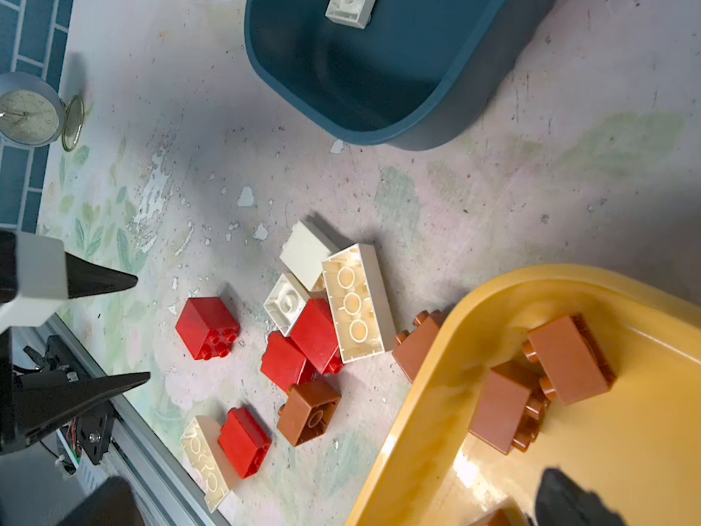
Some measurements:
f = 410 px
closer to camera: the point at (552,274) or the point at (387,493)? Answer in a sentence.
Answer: The closer one is the point at (552,274).
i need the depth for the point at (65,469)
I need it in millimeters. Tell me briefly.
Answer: 529mm from the camera.
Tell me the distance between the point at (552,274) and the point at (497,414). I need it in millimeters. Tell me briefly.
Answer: Approximately 74mm.
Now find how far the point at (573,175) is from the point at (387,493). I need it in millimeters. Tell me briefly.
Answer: Somewhere around 175mm.
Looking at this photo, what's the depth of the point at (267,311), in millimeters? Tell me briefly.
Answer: Approximately 331mm.
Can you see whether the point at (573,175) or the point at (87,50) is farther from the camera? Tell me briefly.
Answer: the point at (87,50)
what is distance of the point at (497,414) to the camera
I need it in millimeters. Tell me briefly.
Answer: About 196mm.
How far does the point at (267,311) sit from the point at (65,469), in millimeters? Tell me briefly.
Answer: Approximately 428mm.
